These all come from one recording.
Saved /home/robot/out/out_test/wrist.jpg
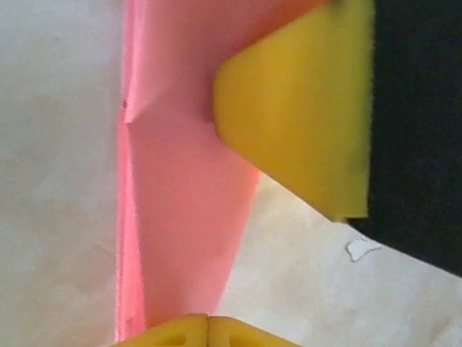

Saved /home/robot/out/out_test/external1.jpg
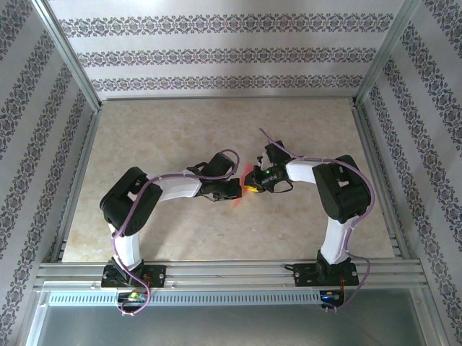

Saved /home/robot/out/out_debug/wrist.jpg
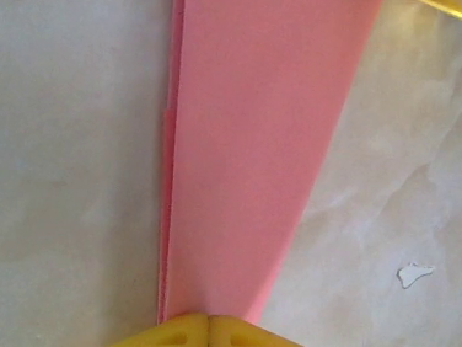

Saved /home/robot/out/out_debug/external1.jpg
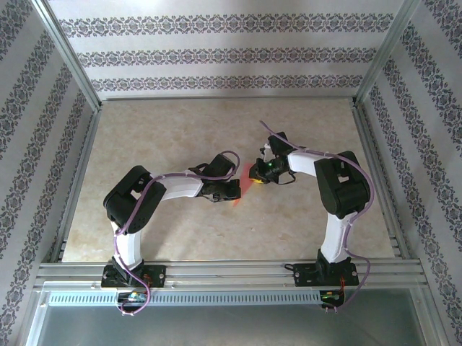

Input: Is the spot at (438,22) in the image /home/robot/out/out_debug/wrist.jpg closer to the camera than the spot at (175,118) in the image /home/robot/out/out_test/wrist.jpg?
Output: No.
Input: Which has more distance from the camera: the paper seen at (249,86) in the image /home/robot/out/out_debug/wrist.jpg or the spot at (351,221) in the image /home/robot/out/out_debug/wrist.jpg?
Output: The spot at (351,221) in the image /home/robot/out/out_debug/wrist.jpg.
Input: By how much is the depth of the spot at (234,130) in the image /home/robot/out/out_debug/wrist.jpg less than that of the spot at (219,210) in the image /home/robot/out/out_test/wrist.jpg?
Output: 20mm.
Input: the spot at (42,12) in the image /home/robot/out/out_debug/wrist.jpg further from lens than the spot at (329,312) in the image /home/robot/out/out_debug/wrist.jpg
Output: No.
